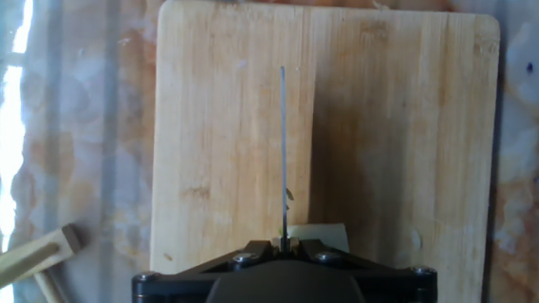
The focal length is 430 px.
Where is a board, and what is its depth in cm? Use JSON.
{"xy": [403, 132], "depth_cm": 30.0}
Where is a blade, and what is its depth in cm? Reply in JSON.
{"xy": [284, 151], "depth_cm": 28.4}
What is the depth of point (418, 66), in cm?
29.8
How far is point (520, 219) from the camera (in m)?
0.33
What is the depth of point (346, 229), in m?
0.30
